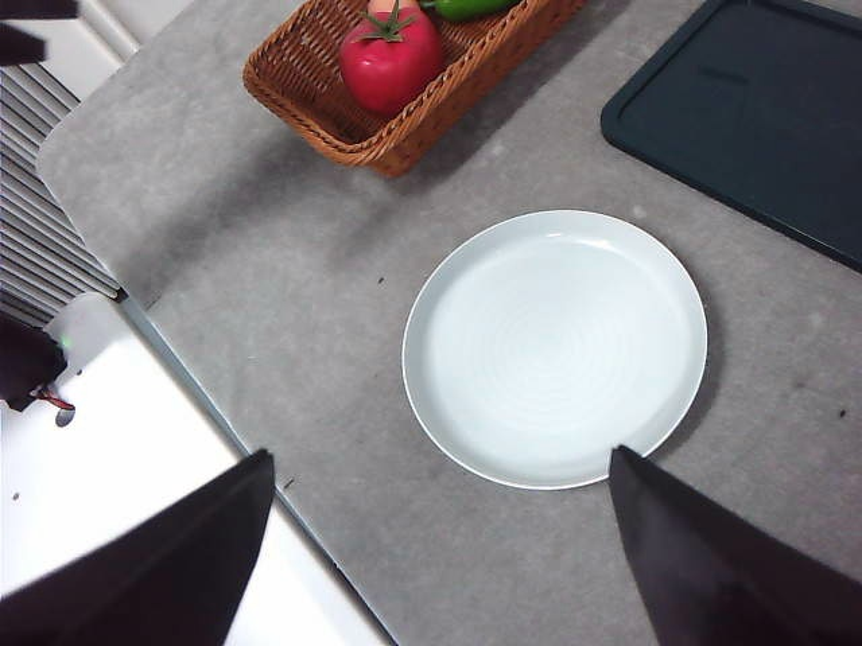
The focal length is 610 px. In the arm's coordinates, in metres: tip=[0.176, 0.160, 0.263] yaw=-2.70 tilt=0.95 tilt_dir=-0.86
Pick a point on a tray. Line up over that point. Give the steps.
Tray: at (754, 120)
Spot straight below the gripper: (600, 600)
Error right in the picture ~ 0.139 m
Error up in the picture ~ 0.286 m
Picture right, in the arm's axes = (cos(yaw), sin(yaw)) = (cos(-2.70), sin(-2.70)) = (-0.904, -0.427)
Picture up, in the arm's axes = (-sin(yaw), cos(yaw)) = (0.427, -0.904)
Move = error right * picture right + error up * picture up = 0.139 * (-0.904, -0.427) + 0.286 * (0.427, -0.904) = (-0.004, -0.318) m
Goal = tip + move = (0.176, 0.160) + (-0.004, -0.318) = (0.172, -0.158) m
Length of the move = sqrt((-0.004)**2 + (-0.318)**2) = 0.318 m
Lined up before the move (within 0.02 m)? 0.318 >= 0.02, so no
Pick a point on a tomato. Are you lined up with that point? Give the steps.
Tomato: at (392, 62)
Spot straight below the gripper: (600, 600)
Error right in the picture ~ -0.101 m
Error up in the picture ~ 0.372 m
Picture right, in the arm's axes = (cos(yaw), sin(yaw)) = (cos(-2.70), sin(-2.70)) = (-0.904, -0.427)
Picture up, in the arm's axes = (-sin(yaw), cos(yaw)) = (0.427, -0.904)
Move = error right * picture right + error up * picture up = -0.101 * (-0.904, -0.427) + 0.372 * (0.427, -0.904) = (0.250, -0.293) m
Goal = tip + move = (0.176, 0.160) + (0.250, -0.293) = (0.426, -0.133) m
Length of the move = sqrt(0.250**2 + (-0.293)**2) = 0.385 m
Lined up (within 0.02 m)? 0.385 >= 0.02, so no
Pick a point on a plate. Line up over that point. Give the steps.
Plate: at (555, 347)
Spot straight below the gripper: (600, 600)
Error right in the picture ~ -0.008 m
Error up in the picture ~ 0.144 m
Picture right, in the arm's axes = (cos(yaw), sin(yaw)) = (cos(-2.70), sin(-2.70)) = (-0.904, -0.427)
Picture up, in the arm's axes = (-sin(yaw), cos(yaw)) = (0.427, -0.904)
Move = error right * picture right + error up * picture up = -0.008 * (-0.904, -0.427) + 0.144 * (0.427, -0.904) = (0.069, -0.127) m
Goal = tip + move = (0.176, 0.160) + (0.069, -0.127) = (0.245, 0.033) m
Length of the move = sqrt(0.069**2 + (-0.127)**2) = 0.145 m
Lined up before the move (within 0.02 m)? 0.145 >= 0.02, so no
